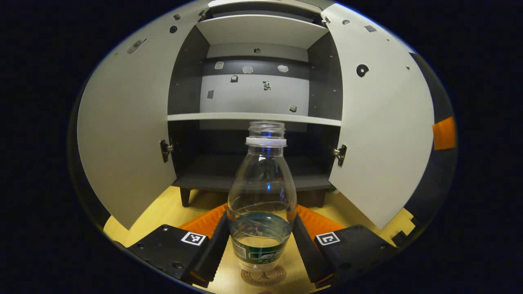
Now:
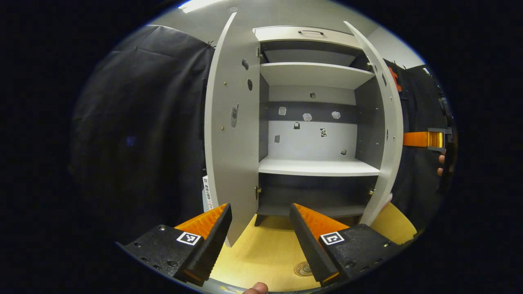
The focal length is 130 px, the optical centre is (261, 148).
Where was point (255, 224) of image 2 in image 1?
[184, 204]
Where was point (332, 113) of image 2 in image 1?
[279, 67]
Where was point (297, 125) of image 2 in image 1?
[235, 79]
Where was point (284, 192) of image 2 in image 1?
[218, 158]
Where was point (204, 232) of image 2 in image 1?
on the gripper
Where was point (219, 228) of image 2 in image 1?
on the gripper
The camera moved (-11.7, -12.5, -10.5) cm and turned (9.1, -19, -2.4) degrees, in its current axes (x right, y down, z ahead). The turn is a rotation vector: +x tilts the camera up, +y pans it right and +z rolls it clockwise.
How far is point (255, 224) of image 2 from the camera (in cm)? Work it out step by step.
Same point in image 1: (184, 204)
Lens distortion: too large to triangulate
Estimated depth ≈ 48.3 cm
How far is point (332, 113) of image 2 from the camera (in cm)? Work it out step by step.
Same point in image 1: (279, 67)
Lens distortion: too large to triangulate
Estimated depth ≈ 59.4 cm
